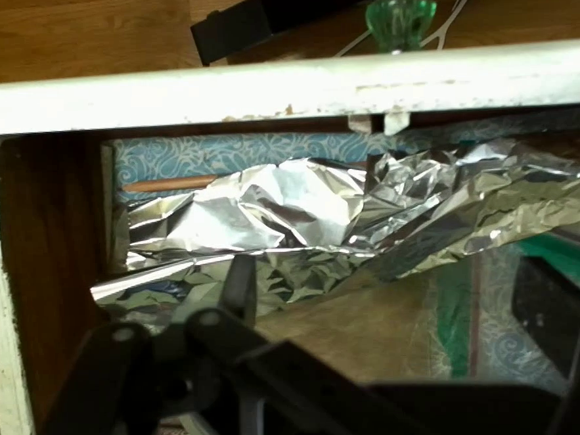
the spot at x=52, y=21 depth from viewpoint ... 110 centimetres
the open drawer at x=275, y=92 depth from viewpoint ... 19 centimetres
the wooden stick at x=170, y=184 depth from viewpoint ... 30 centimetres
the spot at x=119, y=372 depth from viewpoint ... 10 centimetres
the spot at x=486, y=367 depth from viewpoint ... 28 centimetres
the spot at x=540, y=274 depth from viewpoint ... 14 centimetres
